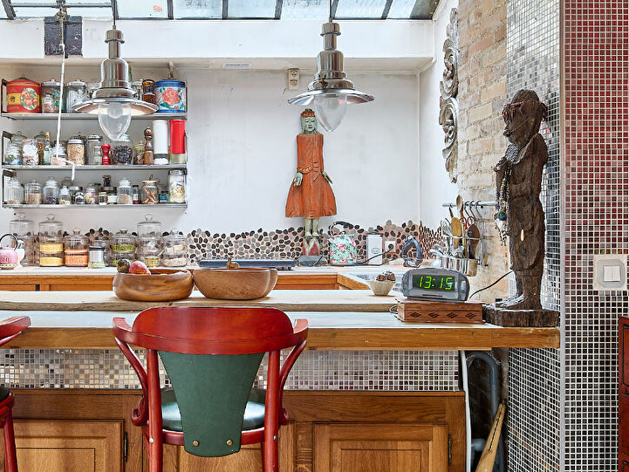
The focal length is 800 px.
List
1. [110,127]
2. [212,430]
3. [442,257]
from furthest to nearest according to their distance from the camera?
[442,257], [110,127], [212,430]

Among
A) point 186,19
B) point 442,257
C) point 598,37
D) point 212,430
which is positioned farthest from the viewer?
point 186,19

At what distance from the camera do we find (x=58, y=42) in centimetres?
615

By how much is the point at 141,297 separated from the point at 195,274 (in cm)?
23

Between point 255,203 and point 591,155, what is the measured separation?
4488 millimetres

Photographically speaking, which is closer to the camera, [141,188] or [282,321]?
[282,321]

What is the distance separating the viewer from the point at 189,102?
22.6 feet

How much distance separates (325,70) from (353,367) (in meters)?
1.26

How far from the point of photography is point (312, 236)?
7.00 m

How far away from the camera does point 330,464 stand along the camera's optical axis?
114 inches

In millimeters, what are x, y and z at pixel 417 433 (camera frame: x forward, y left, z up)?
(2933, -349, -696)

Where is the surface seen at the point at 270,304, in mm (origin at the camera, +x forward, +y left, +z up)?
(3057, 178, -259)

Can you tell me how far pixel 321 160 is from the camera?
6.97 m

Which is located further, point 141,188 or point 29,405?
point 141,188

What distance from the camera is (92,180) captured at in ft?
21.7

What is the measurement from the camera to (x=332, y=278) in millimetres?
5767

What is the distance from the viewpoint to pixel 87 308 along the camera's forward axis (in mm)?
2887

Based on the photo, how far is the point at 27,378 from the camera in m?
2.79

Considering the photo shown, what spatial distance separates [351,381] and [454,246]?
50.7 inches

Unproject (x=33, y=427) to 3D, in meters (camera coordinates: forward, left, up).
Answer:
(2.73, 1.00, -0.68)

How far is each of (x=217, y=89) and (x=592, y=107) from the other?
462 cm

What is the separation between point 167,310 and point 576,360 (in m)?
1.39

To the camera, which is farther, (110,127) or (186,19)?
(186,19)
